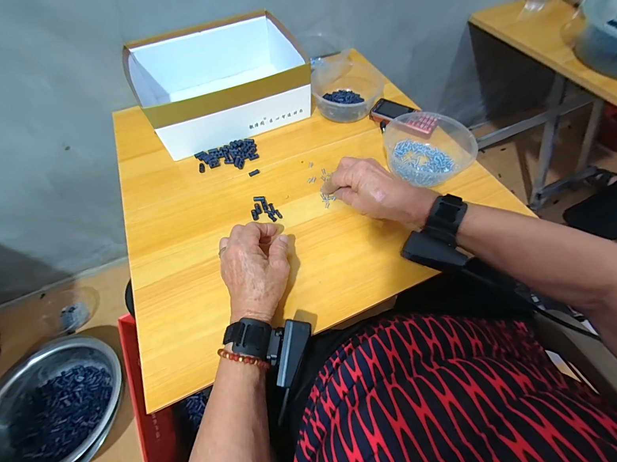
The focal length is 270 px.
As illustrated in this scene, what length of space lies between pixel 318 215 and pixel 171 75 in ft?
1.540

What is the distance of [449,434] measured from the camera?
20.2 centimetres

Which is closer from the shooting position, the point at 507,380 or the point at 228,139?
the point at 507,380

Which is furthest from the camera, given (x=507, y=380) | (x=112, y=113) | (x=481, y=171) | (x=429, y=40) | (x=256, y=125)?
(x=429, y=40)

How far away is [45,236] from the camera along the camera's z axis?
2.554 feet

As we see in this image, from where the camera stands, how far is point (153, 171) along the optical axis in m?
0.505

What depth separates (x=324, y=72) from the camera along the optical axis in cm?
64.2

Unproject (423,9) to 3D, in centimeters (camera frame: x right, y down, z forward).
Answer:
(31.1, -59.9, 72.4)

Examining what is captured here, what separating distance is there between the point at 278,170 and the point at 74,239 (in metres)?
0.770

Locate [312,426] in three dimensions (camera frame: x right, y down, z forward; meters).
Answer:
(0.004, 0.214, 0.292)

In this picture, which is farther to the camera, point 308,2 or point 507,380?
point 308,2

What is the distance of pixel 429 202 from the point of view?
0.337m

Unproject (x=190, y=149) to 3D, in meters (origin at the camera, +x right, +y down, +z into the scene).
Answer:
(-0.219, -0.151, 0.497)

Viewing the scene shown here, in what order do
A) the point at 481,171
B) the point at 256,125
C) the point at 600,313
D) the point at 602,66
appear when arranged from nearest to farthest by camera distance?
the point at 600,313 < the point at 481,171 < the point at 256,125 < the point at 602,66

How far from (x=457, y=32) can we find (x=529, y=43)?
0.201m

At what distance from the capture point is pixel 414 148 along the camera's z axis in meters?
0.501

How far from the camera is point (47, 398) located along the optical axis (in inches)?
27.80

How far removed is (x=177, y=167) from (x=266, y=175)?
175 millimetres

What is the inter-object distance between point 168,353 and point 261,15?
25.77 inches

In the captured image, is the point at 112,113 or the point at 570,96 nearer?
the point at 112,113

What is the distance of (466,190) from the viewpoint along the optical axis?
46.2 cm

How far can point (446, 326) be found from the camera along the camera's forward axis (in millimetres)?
304

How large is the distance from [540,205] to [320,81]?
0.946 m
